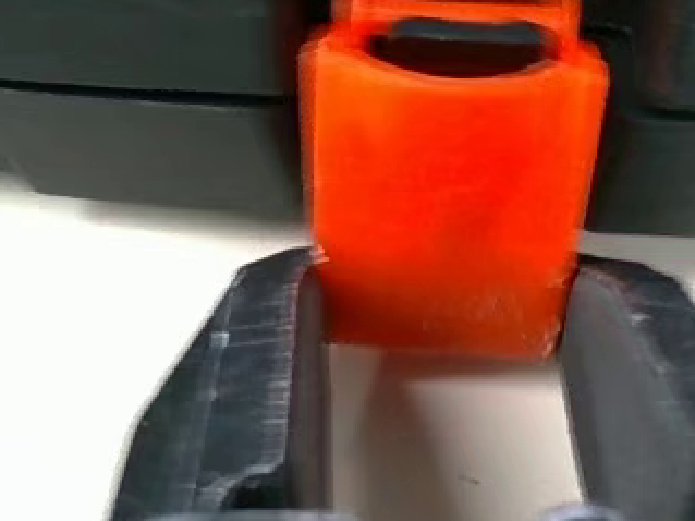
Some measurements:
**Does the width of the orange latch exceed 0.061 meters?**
no

